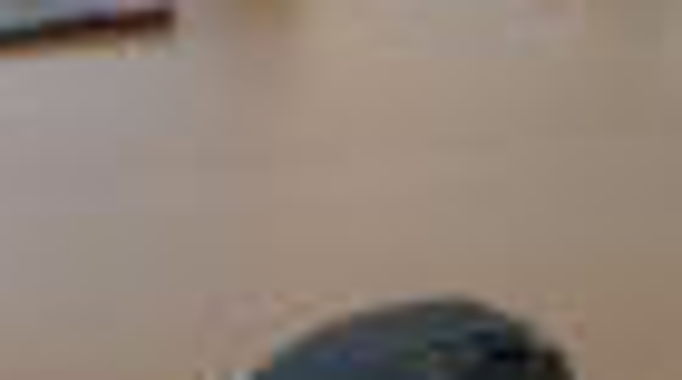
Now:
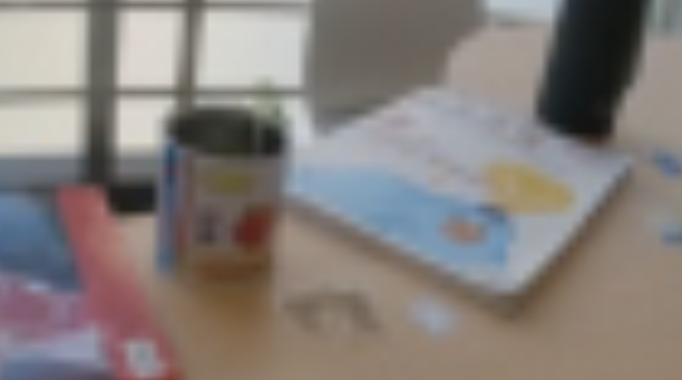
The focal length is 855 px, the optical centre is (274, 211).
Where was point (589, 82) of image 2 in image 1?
out of view
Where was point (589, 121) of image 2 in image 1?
out of view
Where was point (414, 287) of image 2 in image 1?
out of view
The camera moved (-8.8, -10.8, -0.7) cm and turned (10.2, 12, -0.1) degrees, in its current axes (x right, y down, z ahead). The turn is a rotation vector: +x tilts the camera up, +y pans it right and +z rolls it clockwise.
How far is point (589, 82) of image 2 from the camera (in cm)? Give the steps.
Match in image 1: out of view, so can't triangulate
Estimated depth ≈ 73.3 cm
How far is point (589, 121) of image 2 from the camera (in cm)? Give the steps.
Match in image 1: out of view, so can't triangulate
Estimated depth ≈ 74.4 cm
